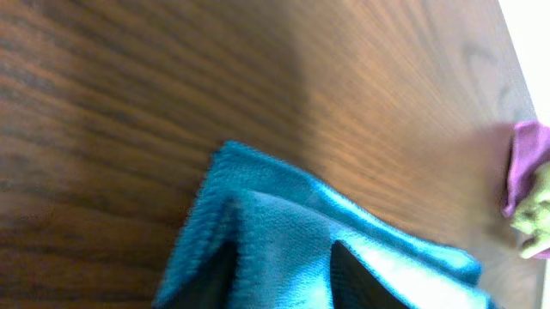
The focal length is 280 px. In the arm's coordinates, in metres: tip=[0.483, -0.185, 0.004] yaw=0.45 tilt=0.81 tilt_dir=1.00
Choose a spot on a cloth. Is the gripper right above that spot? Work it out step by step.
Cloth: pixel (268, 209)
Going straight down, the gripper lands at: (273, 253)
Offset right in the image: about 0.000 m
Offset up in the image: about 0.014 m
Image right, in the arm's axes = (cos(yaw), sin(yaw)) = (cos(0.45), sin(0.45)) = (0.900, 0.435)
Image up, in the arm's axes = (-sin(yaw), cos(yaw)) = (-0.435, 0.900)
Move = offset right * image right + offset up * image up = 0.000 * (0.900, 0.435) + 0.014 * (-0.435, 0.900) = (-0.006, 0.013) m
New position = tip + move = (0.483, -0.185) + (-0.006, 0.013) = (0.477, -0.172) m
Distance to move = sqrt((-0.006)^2 + 0.013^2) = 0.014 m
Lined up (within 0.02 m)? 0.014 < 0.02, so yes
